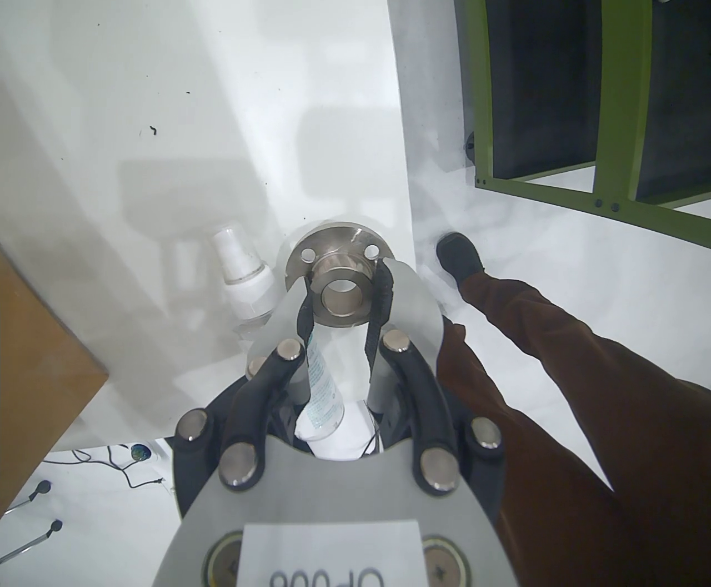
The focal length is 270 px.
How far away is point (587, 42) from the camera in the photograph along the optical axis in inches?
19.09

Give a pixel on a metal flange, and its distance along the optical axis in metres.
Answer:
[339, 261], 0.123 metres

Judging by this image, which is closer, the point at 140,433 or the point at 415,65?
the point at 140,433

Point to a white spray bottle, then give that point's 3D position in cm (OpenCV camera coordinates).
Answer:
(243,278), at (-5.3, -0.3, 14.1)

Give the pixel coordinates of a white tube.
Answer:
(324, 394)

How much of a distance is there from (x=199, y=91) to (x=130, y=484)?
166.4cm

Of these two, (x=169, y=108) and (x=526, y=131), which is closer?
(x=169, y=108)

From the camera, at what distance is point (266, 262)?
0.501 feet

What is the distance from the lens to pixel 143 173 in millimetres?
129

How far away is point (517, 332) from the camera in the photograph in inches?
22.73

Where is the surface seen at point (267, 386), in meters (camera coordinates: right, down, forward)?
(-0.022, 0.029, 0.076)

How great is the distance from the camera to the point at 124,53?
10.6 cm

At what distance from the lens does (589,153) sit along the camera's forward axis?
1.917 ft

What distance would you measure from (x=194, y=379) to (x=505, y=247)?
0.911 metres

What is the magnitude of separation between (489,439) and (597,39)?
0.867m

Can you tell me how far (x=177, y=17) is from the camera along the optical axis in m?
0.102

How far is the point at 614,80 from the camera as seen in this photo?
10.71 inches

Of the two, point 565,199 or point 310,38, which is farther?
point 565,199

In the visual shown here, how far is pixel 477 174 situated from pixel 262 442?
0.718 m

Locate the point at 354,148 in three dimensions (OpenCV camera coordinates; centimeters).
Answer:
(0.5, -6.7, 12.9)
